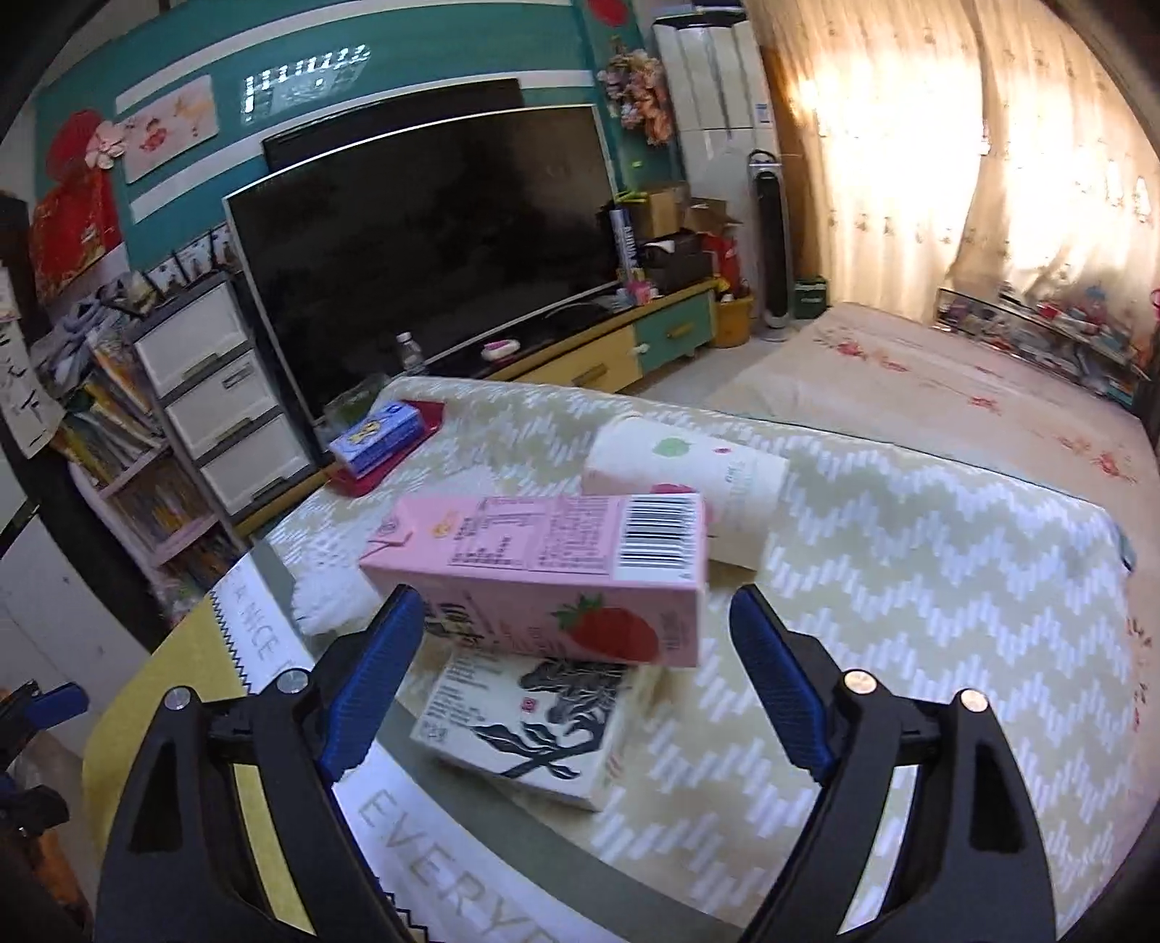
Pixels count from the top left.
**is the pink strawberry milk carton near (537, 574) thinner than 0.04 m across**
No

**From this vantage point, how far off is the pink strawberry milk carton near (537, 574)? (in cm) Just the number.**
12.6

